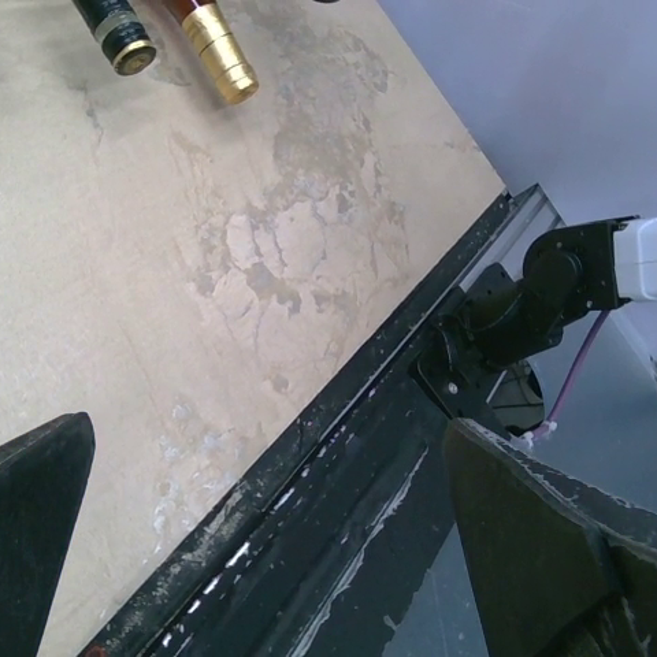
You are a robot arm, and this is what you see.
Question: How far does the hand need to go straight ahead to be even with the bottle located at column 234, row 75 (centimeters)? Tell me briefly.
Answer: 32.8cm in the pointing direction.

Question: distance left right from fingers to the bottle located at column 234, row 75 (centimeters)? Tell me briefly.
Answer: It comes to 3.6cm left.

